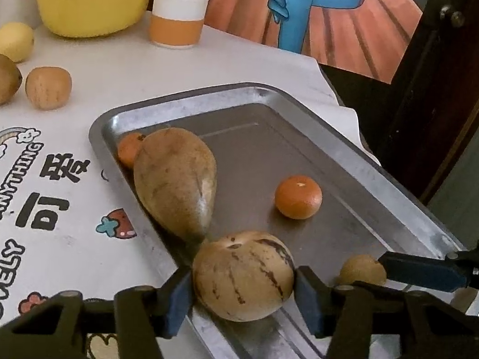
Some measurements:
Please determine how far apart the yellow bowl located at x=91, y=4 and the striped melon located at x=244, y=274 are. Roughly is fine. A string stretched from the yellow bowl located at x=91, y=4 to the striped melon located at x=244, y=274 would measure 40 cm.
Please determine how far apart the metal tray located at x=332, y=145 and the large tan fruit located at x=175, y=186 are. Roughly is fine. A string stretched from the metal tray located at x=332, y=145 to the large tan fruit located at x=175, y=186 would measure 17 cm.
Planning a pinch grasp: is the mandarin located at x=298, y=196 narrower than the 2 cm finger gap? No.
